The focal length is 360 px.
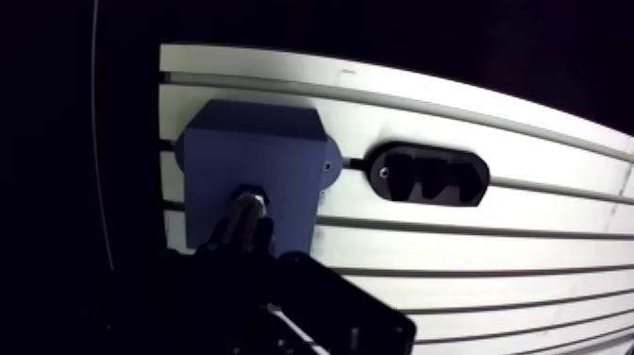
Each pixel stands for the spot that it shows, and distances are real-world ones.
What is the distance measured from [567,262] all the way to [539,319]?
94 millimetres

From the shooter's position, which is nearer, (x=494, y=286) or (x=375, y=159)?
(x=375, y=159)

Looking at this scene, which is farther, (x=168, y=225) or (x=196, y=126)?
(x=168, y=225)

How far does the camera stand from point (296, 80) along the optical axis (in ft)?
0.777

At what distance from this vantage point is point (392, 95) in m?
0.248

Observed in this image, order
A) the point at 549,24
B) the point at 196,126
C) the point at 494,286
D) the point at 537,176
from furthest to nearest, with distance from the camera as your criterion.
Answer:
1. the point at 494,286
2. the point at 537,176
3. the point at 549,24
4. the point at 196,126

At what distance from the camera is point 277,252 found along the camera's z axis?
21.0cm

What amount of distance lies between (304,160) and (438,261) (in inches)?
7.57

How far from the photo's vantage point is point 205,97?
238 millimetres

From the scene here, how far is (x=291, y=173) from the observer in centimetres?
19.0

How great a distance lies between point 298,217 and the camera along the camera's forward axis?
202 millimetres

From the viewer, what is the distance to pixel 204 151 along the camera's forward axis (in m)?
0.181

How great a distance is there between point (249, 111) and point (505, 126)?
0.203 metres

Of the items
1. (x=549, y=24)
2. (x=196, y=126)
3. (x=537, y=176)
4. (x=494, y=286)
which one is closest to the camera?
(x=196, y=126)

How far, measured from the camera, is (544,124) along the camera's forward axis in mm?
261

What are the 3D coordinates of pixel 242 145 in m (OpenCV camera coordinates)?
(-0.036, -0.021, 0.181)

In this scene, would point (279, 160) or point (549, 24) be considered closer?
point (279, 160)

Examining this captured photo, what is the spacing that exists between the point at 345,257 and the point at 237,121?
160mm

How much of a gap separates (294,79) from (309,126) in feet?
0.166

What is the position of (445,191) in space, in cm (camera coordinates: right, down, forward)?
(9.1, 0.3, 23.7)

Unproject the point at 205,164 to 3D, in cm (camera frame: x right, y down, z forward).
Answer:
(-5.7, -1.2, 18.5)

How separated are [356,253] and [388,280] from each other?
4.7 cm

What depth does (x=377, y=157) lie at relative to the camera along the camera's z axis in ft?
0.843
